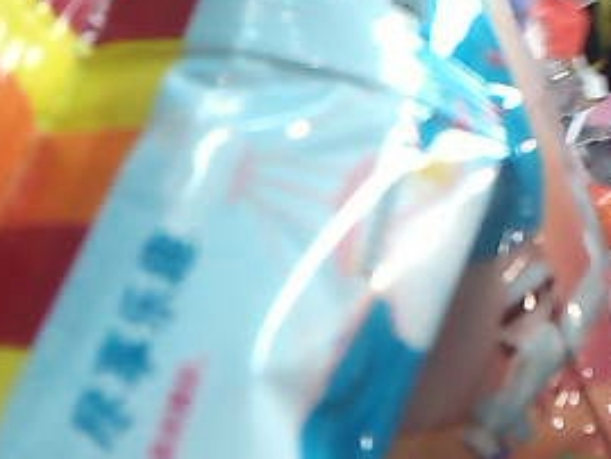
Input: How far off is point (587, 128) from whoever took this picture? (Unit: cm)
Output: Estimated at 126.8 centimeters.
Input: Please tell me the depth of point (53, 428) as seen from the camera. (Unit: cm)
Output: Around 6.5 centimeters.
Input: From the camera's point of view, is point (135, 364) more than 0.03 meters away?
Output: yes
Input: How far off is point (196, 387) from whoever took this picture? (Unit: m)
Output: About 0.066 meters.
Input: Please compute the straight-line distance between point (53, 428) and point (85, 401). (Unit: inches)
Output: I'd say 0.1 inches.
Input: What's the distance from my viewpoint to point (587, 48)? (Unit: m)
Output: 1.601 meters, roughly.
